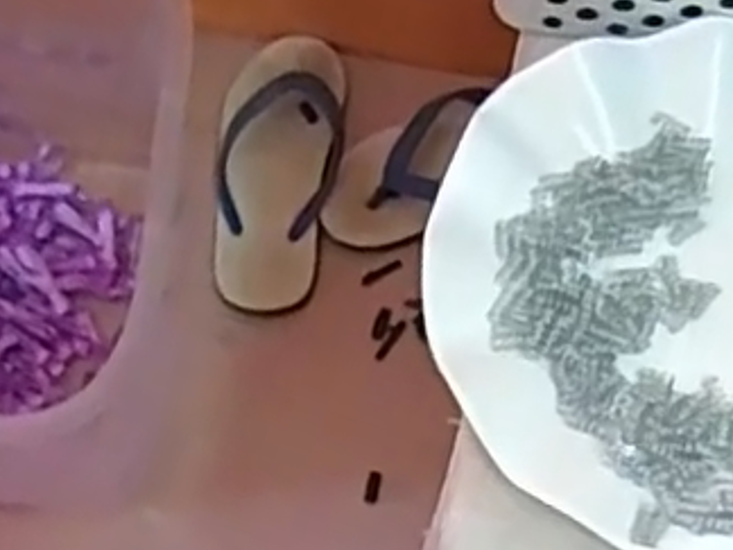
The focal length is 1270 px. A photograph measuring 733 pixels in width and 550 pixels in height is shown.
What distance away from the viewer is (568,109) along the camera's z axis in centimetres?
44.1

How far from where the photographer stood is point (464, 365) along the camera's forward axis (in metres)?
0.397

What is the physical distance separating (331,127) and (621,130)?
571 millimetres

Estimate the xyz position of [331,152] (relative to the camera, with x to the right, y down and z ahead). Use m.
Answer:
(-0.027, -0.093, 0.994)

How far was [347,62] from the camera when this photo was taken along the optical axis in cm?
106.4

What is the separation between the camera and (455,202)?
1.376 feet

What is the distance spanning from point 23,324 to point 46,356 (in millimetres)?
30

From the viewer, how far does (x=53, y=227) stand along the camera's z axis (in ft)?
3.181

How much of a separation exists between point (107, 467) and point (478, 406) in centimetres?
55.8

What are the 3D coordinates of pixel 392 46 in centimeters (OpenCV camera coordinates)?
(2.0, -18.2, 105.3)

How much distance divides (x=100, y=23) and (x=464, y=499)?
2.477 feet

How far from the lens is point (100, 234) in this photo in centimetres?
97.5

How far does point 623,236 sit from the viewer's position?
1.409 feet

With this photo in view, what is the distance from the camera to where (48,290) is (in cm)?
94.9

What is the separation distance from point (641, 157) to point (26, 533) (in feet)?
1.985

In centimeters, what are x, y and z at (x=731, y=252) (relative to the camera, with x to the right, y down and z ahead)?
(12.1, -0.7, 43.1)

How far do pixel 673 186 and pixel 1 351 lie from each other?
2.011ft

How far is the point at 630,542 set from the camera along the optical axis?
0.373 meters

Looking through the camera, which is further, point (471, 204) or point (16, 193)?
point (16, 193)
